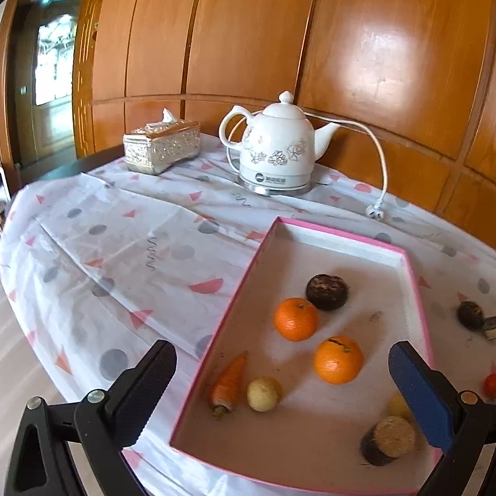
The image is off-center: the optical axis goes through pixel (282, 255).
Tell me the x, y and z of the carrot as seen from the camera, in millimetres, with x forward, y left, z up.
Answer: (163, 40, -90)
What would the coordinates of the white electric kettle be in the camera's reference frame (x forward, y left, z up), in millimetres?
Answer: (421, 3, 209)
